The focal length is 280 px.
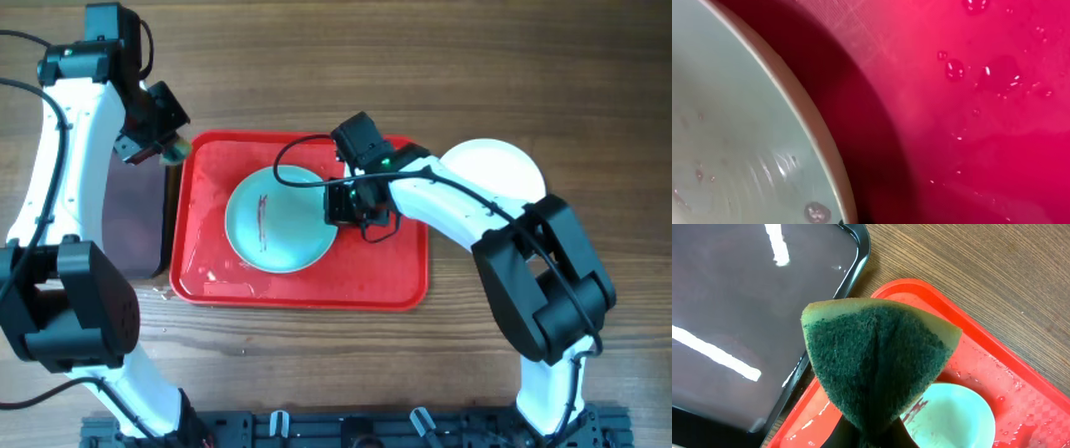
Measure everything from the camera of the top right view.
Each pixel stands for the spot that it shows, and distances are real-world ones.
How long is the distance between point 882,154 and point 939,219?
0.026m

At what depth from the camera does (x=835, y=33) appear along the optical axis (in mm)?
81

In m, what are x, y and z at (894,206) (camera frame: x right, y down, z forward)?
(0.008, 0.030, 0.089)

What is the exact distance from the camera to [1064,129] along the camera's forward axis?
0.220 ft

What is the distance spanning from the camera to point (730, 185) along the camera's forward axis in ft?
0.380

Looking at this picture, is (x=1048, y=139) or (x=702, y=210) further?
(x=702, y=210)

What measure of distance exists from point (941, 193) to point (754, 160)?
70 mm

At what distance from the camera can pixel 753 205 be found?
0.113 m

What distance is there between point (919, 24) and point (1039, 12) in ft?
0.084

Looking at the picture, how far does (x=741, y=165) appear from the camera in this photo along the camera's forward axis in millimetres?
110

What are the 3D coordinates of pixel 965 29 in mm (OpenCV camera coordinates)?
(22, -20, 69)

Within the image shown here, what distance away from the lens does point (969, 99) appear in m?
0.073

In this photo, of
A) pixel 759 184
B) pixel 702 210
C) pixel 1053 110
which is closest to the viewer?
pixel 1053 110

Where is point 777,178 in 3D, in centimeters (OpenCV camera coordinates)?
(-3.5, 2.5, 10.3)

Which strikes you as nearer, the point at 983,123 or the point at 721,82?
the point at 983,123

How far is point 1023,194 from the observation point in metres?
0.074

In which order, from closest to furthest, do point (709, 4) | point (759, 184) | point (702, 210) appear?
point (709, 4) < point (759, 184) < point (702, 210)

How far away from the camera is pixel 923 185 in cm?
8.4

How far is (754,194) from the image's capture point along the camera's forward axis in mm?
111

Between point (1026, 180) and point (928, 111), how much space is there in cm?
3.1

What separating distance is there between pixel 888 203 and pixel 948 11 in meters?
0.059

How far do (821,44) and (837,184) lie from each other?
0.136ft
